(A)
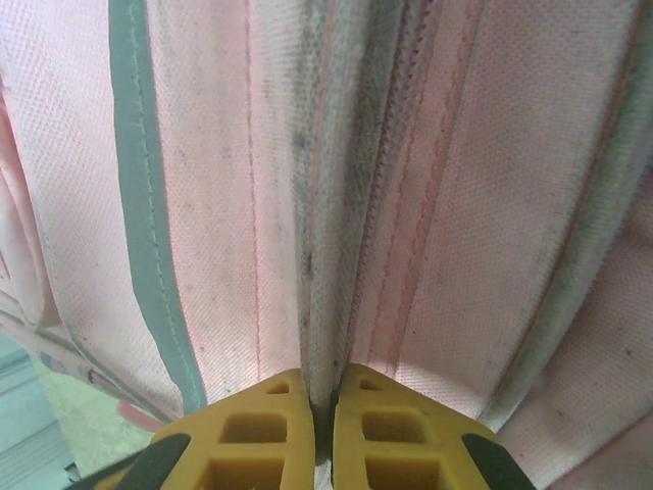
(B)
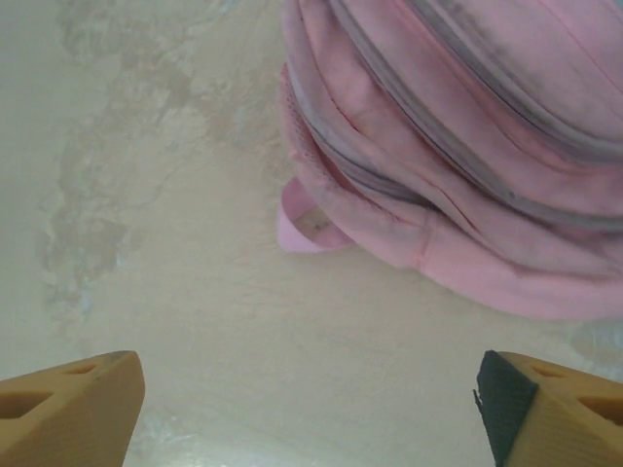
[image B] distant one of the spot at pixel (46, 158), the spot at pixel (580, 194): the spot at pixel (46, 158)
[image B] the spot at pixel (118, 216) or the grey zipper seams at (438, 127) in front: the grey zipper seams at (438, 127)
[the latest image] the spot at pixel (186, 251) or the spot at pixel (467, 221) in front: the spot at pixel (467, 221)
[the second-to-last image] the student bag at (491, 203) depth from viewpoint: 7.7 cm
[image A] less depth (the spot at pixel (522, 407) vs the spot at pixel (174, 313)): the spot at pixel (522, 407)
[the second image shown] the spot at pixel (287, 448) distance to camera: 23.5 cm
